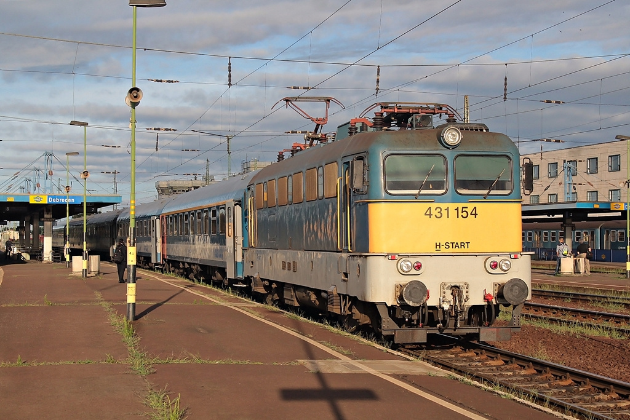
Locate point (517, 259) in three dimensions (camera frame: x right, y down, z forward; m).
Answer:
(3.34, 0.82, 12.00)

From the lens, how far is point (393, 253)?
38.0 ft

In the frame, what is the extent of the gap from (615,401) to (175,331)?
7570 millimetres

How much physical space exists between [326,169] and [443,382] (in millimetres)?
5373

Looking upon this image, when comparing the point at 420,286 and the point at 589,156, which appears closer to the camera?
the point at 420,286

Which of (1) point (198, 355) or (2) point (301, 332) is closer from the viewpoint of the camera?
(1) point (198, 355)

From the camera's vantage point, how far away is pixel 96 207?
61625mm

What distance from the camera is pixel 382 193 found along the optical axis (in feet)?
38.3

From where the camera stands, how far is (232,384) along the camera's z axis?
8.91 metres

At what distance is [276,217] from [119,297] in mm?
5807

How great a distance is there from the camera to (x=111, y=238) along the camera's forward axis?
5084 cm

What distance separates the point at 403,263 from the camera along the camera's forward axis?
37.5 feet

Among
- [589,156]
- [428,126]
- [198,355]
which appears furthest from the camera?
[589,156]

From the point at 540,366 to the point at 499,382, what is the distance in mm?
1226

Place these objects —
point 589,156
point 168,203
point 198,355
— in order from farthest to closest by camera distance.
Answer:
point 589,156
point 168,203
point 198,355

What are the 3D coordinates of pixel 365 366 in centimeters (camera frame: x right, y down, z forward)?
(71, 222, 1029)

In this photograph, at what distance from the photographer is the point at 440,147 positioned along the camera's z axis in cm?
1203

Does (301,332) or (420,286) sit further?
(301,332)

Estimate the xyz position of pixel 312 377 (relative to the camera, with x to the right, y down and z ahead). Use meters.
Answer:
(-0.04, 2.16, 9.34)

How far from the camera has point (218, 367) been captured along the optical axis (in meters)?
9.99

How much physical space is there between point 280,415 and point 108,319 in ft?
27.2

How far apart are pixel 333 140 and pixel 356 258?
4426 millimetres

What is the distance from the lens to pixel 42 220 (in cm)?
7319
